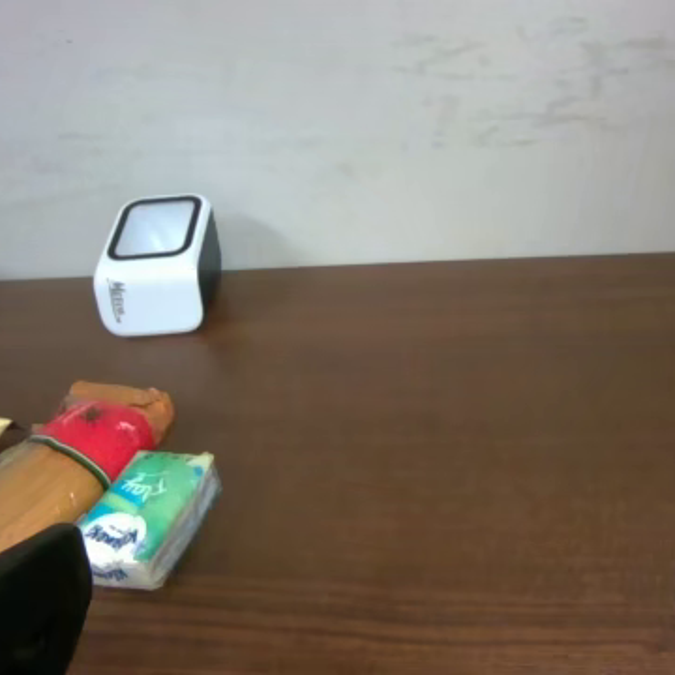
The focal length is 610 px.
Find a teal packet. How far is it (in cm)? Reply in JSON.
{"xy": [139, 525], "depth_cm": 29.9}
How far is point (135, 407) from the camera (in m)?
0.382
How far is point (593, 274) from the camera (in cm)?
57.7
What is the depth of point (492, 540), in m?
0.312
